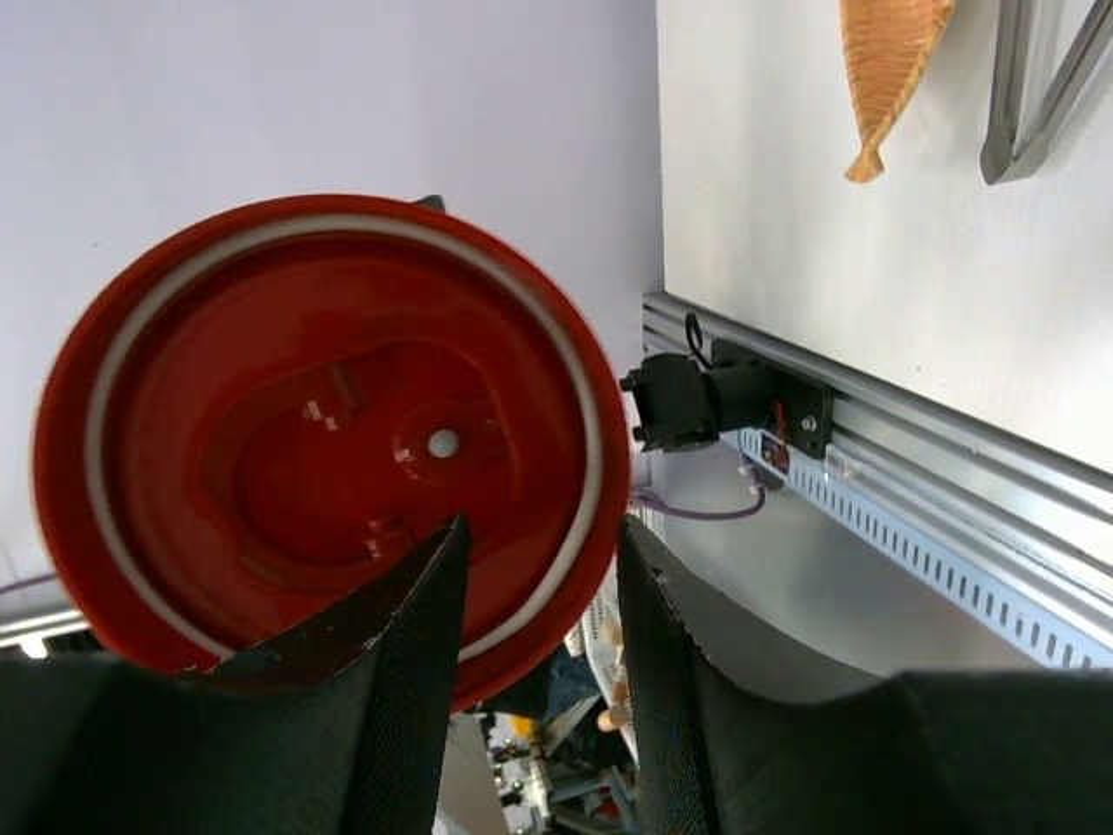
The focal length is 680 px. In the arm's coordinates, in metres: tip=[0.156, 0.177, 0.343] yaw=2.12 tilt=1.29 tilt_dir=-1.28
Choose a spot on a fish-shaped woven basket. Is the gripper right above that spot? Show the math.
Fish-shaped woven basket: at (891, 35)
Going straight down, the gripper lands at: (539, 515)
Offset right in the image ≈ -0.301 m (as if seen from straight overhead; perspective puts the point's pixel right of the landing spot)
Offset up in the image ≈ 0.056 m
Image right, in the arm's axes = (cos(yaw), sin(yaw)) = (cos(2.12), sin(2.12)) = (-0.522, 0.853)
Image up, in the arm's axes = (-sin(yaw), cos(yaw)) = (-0.853, -0.522)
Move = offset right × image right + offset up × image up = -0.301 × (-0.522, 0.853) + 0.056 × (-0.853, -0.522) = (0.109, -0.286) m
New position = tip + move = (0.156, 0.177) + (0.109, -0.286) = (0.265, -0.109) m
Distance to move = √(0.109² + (-0.286)²) = 0.306 m
Lined up (within 0.02 m)? 0.306 ≥ 0.02, so no
